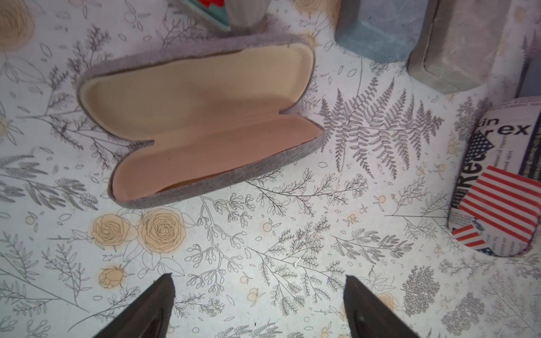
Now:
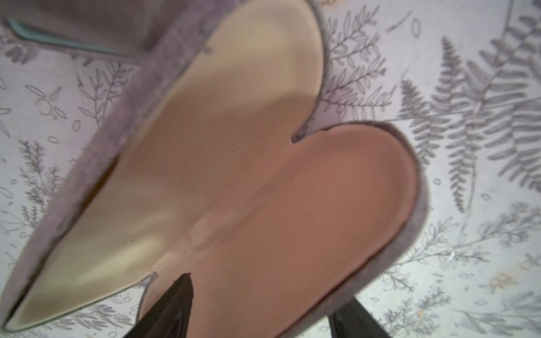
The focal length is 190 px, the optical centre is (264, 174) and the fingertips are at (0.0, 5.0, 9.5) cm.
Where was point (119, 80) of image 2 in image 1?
[191, 31]
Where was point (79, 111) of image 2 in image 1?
[154, 32]
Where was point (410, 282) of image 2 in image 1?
[313, 210]
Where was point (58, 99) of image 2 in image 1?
[144, 19]
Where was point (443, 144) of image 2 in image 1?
[334, 134]
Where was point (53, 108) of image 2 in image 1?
[136, 21]
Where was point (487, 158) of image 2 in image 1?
[349, 147]
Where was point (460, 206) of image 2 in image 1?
[338, 168]
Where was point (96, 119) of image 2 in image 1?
[163, 41]
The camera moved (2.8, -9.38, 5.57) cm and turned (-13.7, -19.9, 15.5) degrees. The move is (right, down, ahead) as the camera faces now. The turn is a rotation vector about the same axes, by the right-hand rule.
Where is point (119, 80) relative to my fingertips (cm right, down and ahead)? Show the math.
Match in image 1: (191, 31)
Lens distortion: small, but non-square pixels can throw off triangulation
Estimated depth ≈ 9.1 cm
Right of the camera ≈ -7.0 cm
Down from the camera ≈ -4.3 cm
Offset = (right, down, depth) - fingertips = (-7.0, -4.3, 9.1) - (0.0, 5.0, 9.5) = (-7.0, -9.3, -0.4) cm
Between the fingers? no
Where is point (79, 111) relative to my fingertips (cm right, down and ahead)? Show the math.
Match in image 1: (154, 32)
Lens distortion: small, but non-square pixels can throw off triangulation
Estimated depth ≈ 9.7 cm
Right of the camera = (x - centre x) × depth / focal length = (79 - 264) × 9.7 / 190 = -9.4 cm
Down from the camera = (y - centre y) × depth / focal length = (111 - 174) × 9.7 / 190 = -3.2 cm
Offset = (right, down, depth) - fingertips = (-9.4, -3.2, 9.7) - (0.0, 5.0, 9.5) = (-9.4, -8.2, 0.2) cm
Between the fingers? no
